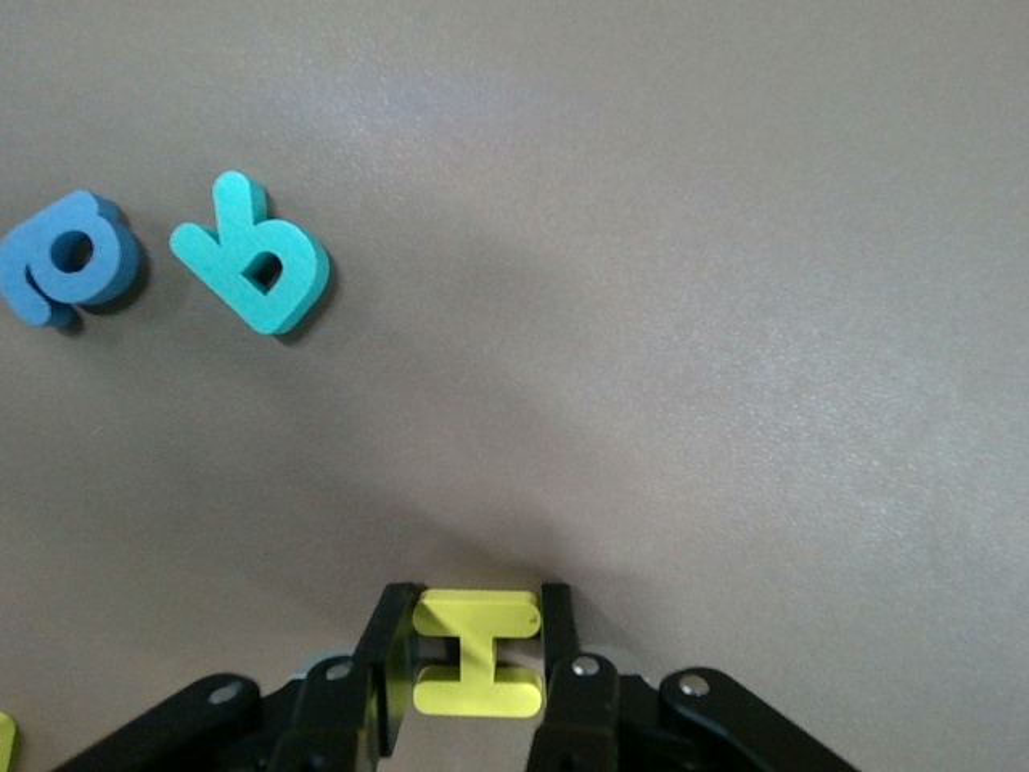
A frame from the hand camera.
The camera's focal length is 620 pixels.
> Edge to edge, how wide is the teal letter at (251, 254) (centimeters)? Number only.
3.0
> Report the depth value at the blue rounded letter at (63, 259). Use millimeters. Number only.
153
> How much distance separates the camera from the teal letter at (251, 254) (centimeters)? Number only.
14.6
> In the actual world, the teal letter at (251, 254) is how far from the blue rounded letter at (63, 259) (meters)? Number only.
0.051
